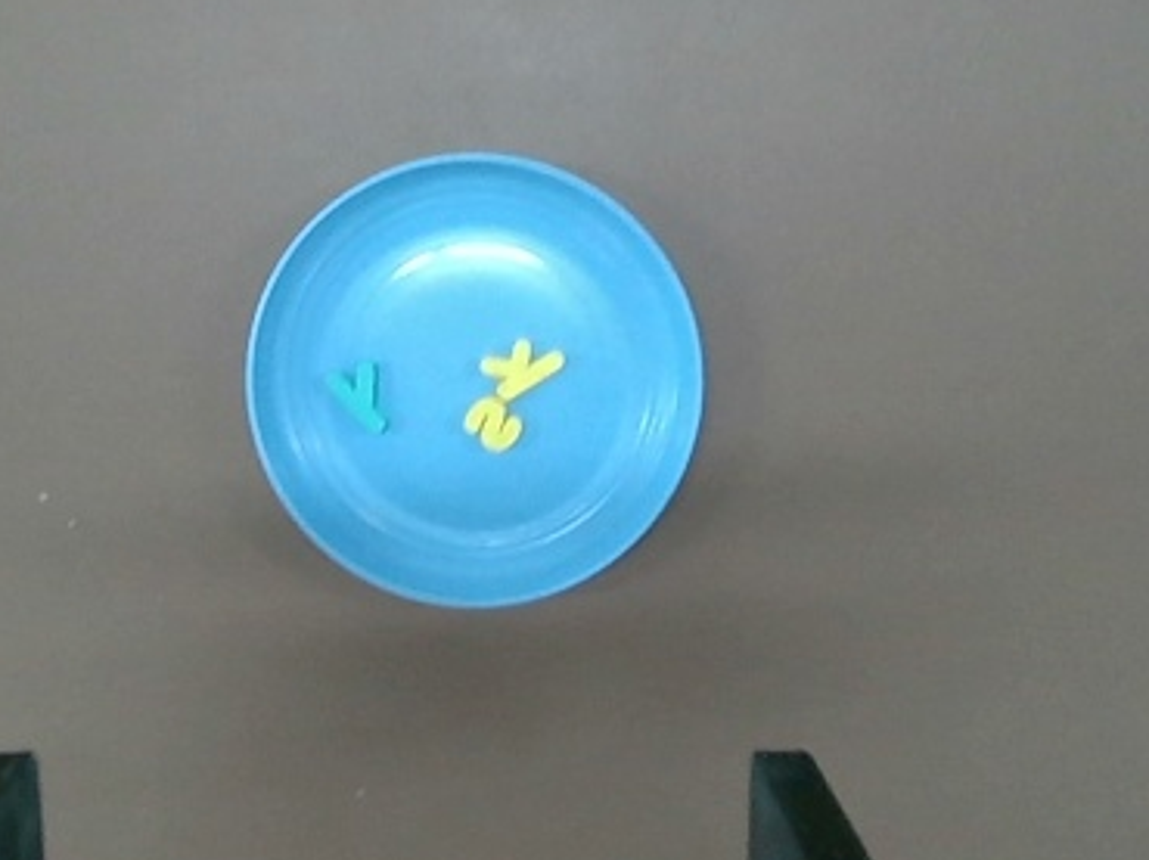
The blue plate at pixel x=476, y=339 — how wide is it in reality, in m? 0.197 meters.
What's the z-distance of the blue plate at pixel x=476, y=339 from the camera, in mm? 539 millimeters.
